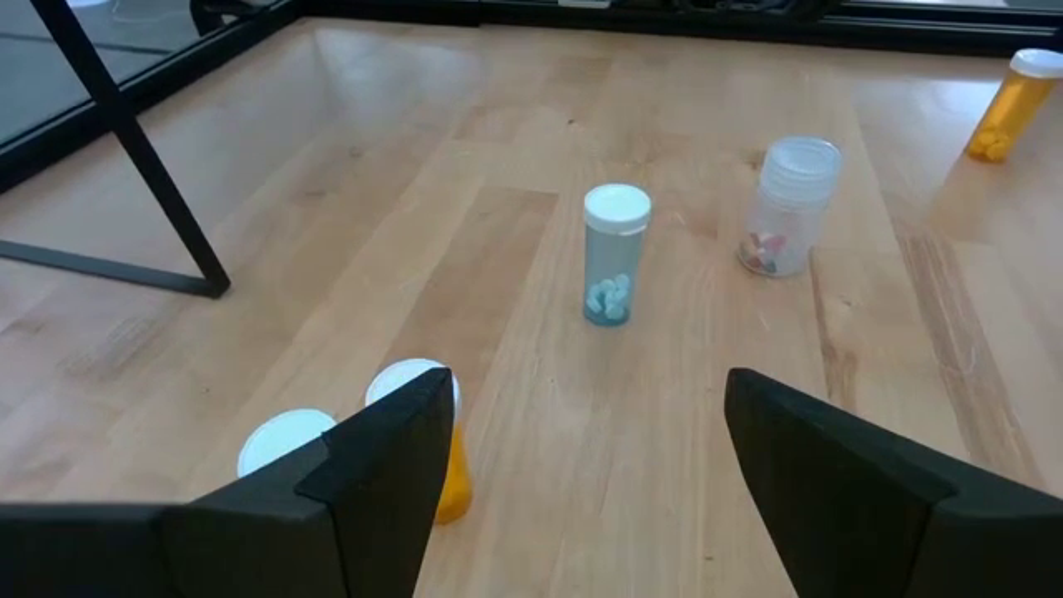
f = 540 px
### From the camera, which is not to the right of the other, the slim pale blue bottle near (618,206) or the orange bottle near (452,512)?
the orange bottle

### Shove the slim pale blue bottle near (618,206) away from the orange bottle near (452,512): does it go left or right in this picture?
right

